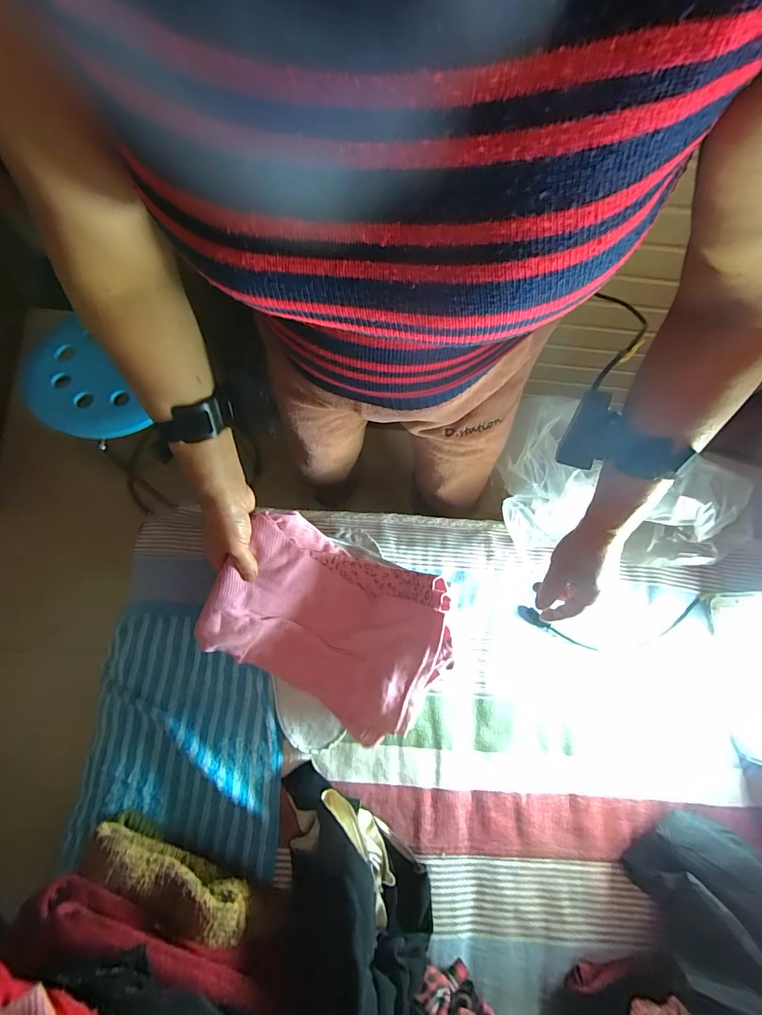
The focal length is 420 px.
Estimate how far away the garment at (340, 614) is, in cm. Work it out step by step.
Edge pixels: (221, 569), (427, 691)
Actual size ≈ 29.0 cm
Size in the image = √((427 − 221)² + (691 − 569)²) = 239 px
Depth = focal length × actual size ÷ size in the image = 420 × 29.0 ÷ 239 = 51.0 cm
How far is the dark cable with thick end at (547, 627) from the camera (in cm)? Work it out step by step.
Edge pixels: (516, 612), (700, 603)
Actual size ≈ 28.1 cm
Size in the image = √((700 − 516)² + (612 − 603)²) = 184 px
Depth = focal length × actual size ÷ size in the image = 420 × 28.1 ÷ 184 = 64.1 cm
